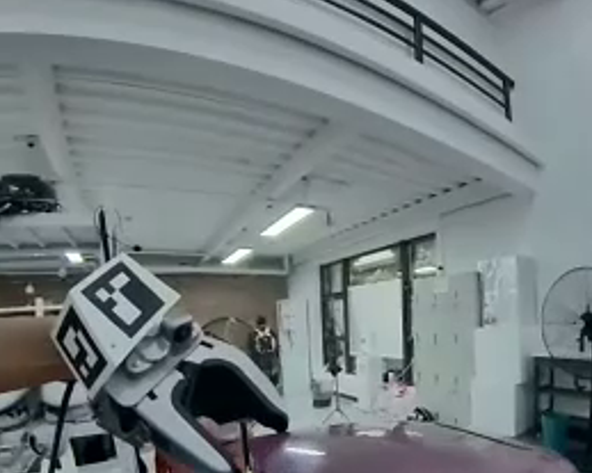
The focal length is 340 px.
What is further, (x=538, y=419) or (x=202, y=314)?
(x=202, y=314)

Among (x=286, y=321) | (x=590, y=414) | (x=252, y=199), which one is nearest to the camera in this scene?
(x=590, y=414)

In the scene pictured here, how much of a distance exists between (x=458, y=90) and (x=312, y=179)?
1.820 metres

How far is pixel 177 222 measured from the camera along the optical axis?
530.1cm

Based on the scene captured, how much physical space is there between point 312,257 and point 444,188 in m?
2.900

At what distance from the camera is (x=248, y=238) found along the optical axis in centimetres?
559.0

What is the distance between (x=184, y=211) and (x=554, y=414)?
4.847 meters

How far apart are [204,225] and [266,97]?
3557mm

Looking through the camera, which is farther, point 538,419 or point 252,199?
point 252,199

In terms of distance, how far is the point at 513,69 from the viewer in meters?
3.418

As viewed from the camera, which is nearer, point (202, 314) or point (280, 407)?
point (280, 407)

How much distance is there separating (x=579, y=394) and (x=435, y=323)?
5.483 feet

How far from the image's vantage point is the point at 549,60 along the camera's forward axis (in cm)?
302.2

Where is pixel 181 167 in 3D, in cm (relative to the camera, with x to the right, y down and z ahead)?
(-111.9, -68.4, 364.4)

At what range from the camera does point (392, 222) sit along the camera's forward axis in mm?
4874

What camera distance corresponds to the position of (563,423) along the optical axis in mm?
1830

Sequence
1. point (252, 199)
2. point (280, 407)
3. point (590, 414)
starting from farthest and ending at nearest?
point (252, 199) > point (590, 414) > point (280, 407)

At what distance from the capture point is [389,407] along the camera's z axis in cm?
395.0

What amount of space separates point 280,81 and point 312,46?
0.325m

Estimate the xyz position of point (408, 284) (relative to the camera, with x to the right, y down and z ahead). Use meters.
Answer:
(1.539, 0.631, 4.677)

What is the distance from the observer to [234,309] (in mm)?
6485

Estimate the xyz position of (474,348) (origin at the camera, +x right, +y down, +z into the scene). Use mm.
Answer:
(1636, 998, 2809)

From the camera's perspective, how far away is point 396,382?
169.57 inches
